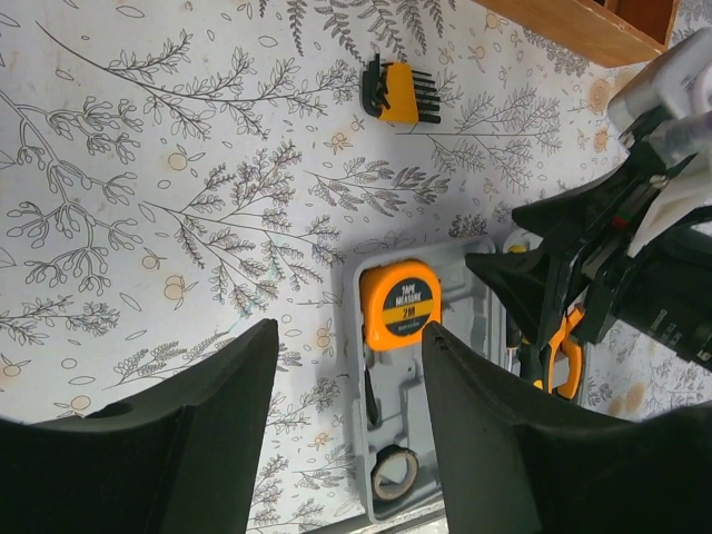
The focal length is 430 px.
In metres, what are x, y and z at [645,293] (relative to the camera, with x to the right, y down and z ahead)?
(0.139, 0.010, 0.207)

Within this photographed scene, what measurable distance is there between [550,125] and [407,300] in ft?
0.67

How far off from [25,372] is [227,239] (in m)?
0.12

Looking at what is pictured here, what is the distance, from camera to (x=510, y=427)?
2.59 inches

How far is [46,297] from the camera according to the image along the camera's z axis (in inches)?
8.13

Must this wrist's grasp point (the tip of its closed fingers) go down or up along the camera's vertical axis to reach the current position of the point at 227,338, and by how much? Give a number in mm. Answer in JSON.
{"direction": "down", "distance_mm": 20}

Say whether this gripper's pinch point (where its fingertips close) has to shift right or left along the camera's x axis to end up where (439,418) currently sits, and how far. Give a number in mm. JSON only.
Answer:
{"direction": "right", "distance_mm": 26}

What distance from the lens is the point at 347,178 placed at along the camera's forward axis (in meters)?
0.27

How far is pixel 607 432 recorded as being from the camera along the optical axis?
4.3 cm

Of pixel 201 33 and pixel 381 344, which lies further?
pixel 381 344

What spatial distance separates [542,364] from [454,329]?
10.2 centimetres

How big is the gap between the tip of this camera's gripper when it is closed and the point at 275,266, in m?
0.12

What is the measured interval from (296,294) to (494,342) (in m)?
0.17

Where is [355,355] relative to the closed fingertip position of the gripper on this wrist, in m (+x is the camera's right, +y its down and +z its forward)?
(0.002, 0.036, 0.138)

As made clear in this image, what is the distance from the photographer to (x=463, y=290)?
327 mm

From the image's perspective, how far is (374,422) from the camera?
1.010ft

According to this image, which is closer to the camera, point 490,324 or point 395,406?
point 395,406

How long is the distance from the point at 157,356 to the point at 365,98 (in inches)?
7.59

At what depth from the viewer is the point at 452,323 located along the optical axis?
0.33 meters

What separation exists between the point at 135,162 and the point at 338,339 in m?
0.16

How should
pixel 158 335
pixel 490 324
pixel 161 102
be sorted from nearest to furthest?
pixel 161 102 → pixel 158 335 → pixel 490 324

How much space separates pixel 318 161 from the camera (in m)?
0.26

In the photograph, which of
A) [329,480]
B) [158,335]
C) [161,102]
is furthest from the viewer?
[329,480]

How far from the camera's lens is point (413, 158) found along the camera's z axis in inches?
11.62

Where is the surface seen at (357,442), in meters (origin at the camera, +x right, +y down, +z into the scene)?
(-0.001, 0.123, 0.313)

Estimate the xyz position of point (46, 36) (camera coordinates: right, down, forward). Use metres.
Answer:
(-0.137, -0.104, 0.188)

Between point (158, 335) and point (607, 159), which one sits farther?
point (607, 159)
